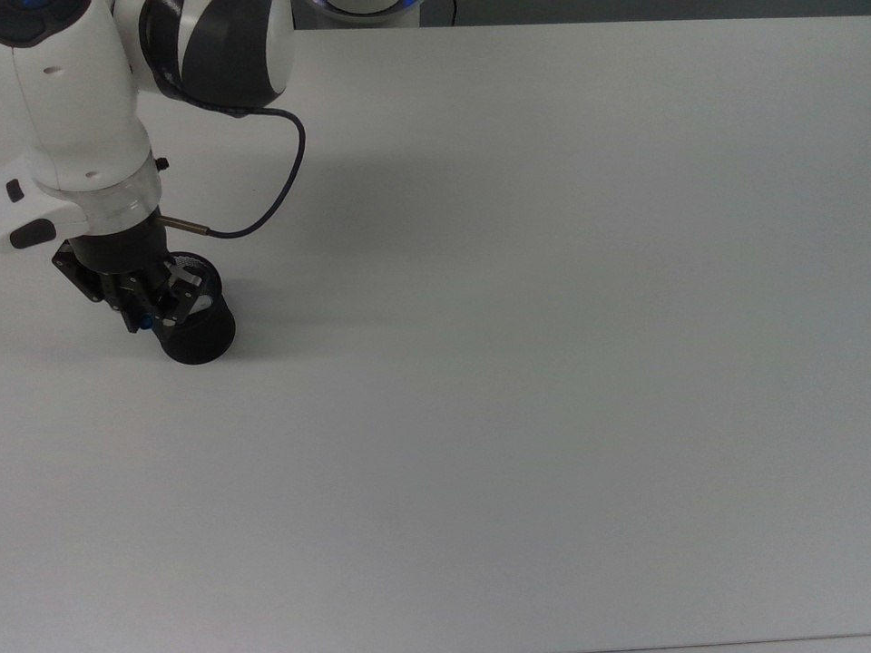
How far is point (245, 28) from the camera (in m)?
0.552
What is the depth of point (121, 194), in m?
0.586
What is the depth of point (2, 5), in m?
0.482
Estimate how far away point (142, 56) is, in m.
0.566
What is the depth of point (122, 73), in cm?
53.2
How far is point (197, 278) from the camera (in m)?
0.702
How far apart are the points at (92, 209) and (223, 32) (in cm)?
15.9
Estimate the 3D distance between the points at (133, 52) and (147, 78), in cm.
2.1
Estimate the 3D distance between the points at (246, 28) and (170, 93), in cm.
8.9
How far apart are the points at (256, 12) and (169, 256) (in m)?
0.230
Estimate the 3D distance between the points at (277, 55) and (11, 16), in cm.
16.9
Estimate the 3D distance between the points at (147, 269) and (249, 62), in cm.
21.5
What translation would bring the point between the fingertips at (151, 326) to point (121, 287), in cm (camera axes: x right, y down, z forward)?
-0.8, -3.6, -5.5
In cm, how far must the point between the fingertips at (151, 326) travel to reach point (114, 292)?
7.5
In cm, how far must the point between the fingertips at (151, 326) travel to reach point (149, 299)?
8.1
